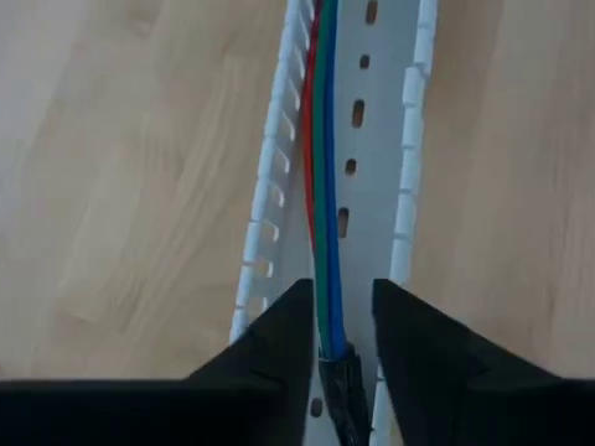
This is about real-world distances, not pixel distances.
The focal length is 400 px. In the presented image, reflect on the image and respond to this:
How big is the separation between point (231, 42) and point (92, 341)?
16.1cm

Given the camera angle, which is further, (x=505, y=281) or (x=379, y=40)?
(x=379, y=40)

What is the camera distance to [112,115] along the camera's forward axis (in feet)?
0.691

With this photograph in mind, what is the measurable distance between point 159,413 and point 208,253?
0.505 ft

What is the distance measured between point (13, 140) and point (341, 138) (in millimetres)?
176

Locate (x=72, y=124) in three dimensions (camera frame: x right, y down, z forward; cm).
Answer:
(-11.8, -5.2, 21.4)

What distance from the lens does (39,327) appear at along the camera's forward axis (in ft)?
0.636

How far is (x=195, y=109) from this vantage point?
20.3 centimetres

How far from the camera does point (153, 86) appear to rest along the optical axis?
21.0 cm

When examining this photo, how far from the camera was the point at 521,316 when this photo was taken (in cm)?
15.9

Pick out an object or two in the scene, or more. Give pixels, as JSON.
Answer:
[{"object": "cables", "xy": [325, 186]}]

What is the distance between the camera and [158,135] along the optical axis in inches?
8.02

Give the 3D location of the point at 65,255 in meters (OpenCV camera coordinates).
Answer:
(-0.114, 0.016, 0.199)

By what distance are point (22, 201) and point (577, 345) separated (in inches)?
10.42

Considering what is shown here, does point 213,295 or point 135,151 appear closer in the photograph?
point 213,295

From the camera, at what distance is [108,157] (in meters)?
0.206

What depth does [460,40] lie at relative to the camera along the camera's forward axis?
18.6 cm
